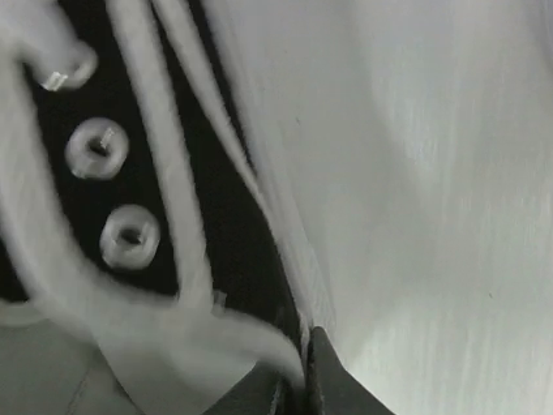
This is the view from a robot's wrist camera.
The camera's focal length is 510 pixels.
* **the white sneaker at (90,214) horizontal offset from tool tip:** left: 50 mm
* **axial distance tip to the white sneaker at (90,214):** 9 mm
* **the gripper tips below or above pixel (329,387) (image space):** above
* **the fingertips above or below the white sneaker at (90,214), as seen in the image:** below
